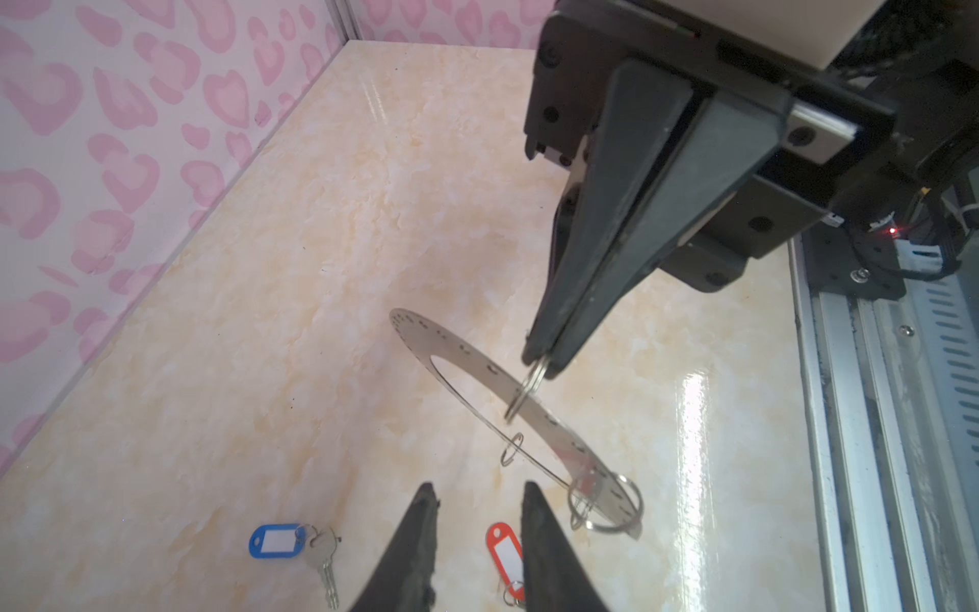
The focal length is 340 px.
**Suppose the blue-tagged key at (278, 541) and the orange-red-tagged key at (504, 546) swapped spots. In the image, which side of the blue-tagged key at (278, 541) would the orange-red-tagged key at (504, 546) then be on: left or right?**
Left.

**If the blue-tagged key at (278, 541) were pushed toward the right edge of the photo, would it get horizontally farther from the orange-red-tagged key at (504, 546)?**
No.

